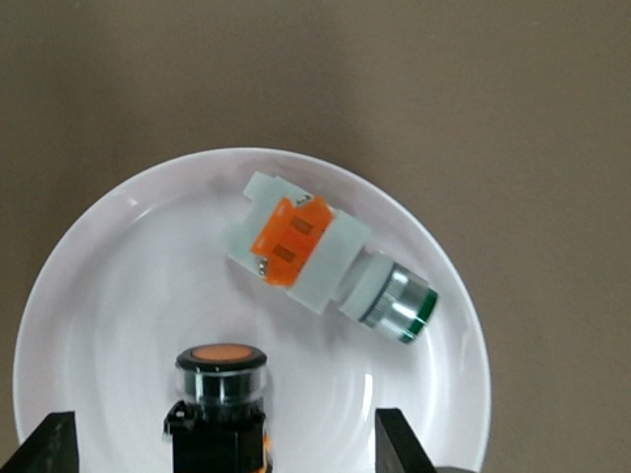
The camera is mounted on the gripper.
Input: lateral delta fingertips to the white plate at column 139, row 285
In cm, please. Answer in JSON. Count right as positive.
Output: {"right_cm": -3.9}
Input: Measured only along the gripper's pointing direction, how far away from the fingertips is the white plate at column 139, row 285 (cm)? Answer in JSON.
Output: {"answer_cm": 5.3}
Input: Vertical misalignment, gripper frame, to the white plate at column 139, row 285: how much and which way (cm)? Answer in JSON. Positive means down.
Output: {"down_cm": -3.2}
